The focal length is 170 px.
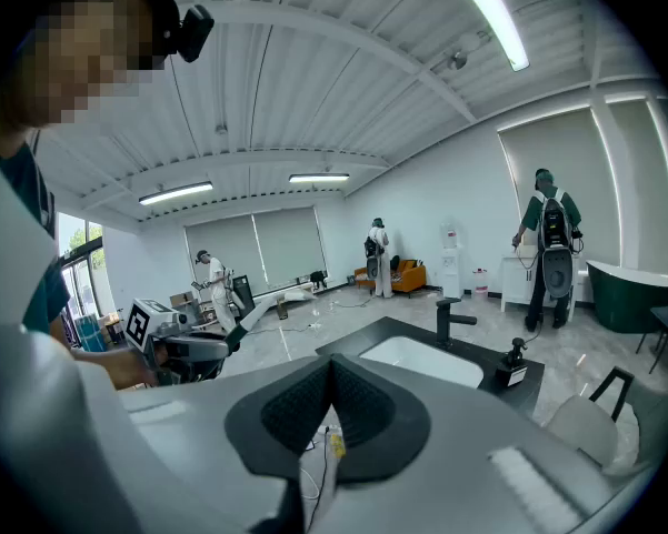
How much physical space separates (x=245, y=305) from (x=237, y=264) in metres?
1.172

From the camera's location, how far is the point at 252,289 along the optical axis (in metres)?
4.211

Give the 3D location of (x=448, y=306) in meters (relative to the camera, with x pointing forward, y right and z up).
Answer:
(0.590, 0.459, -0.158)

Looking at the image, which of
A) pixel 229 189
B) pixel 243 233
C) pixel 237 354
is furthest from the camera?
pixel 243 233

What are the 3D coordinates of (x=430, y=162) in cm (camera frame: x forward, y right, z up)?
(268.1, 185.1, 200.6)

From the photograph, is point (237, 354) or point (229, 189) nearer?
point (237, 354)

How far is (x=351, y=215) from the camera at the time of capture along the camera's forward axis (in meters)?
5.208

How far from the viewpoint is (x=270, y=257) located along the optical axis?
4395mm

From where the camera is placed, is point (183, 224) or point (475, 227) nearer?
point (475, 227)

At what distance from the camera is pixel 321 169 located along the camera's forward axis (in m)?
3.424

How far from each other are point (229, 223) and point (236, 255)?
0.870 metres

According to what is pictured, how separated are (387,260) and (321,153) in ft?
7.911

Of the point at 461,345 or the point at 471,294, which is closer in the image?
the point at 461,345

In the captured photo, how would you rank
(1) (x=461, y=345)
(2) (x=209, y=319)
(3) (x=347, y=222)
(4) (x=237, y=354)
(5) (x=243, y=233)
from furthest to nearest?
(3) (x=347, y=222)
(5) (x=243, y=233)
(2) (x=209, y=319)
(4) (x=237, y=354)
(1) (x=461, y=345)

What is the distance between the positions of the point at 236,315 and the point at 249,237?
205.2cm

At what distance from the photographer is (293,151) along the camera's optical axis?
7.999ft

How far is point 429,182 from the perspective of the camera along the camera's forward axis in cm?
283.9

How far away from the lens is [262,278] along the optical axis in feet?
14.193

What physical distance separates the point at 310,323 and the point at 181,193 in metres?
3.152

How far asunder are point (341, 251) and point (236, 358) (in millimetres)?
4043

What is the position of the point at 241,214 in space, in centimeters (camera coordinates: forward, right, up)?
(398.0, -241.0, 138.2)

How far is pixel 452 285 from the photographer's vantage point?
2.631m

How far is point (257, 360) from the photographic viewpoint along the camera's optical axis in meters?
2.050
